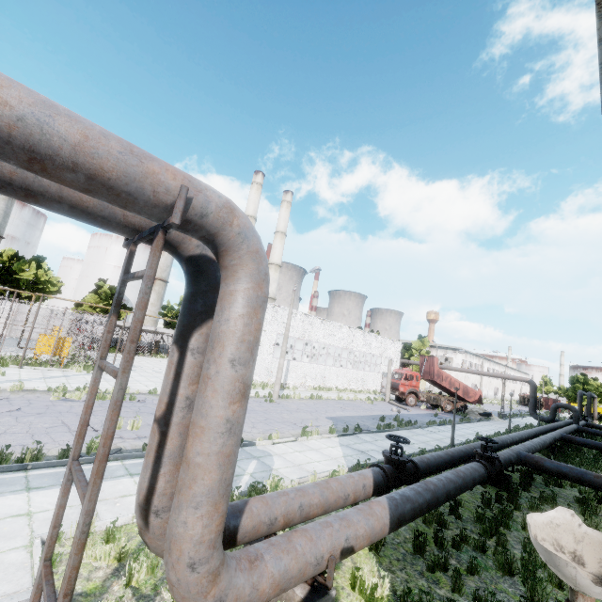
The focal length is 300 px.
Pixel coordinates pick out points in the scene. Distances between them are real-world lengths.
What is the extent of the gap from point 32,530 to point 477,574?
27.6 ft

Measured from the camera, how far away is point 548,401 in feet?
247

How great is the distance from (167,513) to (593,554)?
417cm

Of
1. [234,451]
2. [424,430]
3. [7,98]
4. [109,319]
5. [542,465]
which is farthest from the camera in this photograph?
[424,430]

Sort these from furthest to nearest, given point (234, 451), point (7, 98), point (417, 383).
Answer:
1. point (417, 383)
2. point (234, 451)
3. point (7, 98)

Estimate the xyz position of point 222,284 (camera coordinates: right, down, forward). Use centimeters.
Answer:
(-91, -19, 350)

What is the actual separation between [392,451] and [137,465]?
711 centimetres

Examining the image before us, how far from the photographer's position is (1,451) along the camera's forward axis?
7.11 metres

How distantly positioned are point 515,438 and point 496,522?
36.6 feet

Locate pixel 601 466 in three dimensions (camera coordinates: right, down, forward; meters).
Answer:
(17.71, 9.73, 17.73)

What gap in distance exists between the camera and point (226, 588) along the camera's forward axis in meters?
3.18

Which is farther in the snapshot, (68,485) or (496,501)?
(496,501)

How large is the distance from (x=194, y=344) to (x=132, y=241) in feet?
4.94

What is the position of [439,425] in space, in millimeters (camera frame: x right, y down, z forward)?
(10818, 9718, 23469)

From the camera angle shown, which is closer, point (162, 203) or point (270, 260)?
point (162, 203)

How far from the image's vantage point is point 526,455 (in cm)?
1258

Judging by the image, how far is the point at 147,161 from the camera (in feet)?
8.73

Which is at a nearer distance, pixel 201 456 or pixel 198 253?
pixel 201 456

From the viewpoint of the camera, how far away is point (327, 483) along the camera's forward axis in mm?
6129

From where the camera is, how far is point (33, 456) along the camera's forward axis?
7.46m

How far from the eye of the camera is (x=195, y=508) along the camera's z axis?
301cm

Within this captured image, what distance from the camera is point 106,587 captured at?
4.37m

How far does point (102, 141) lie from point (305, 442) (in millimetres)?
13131
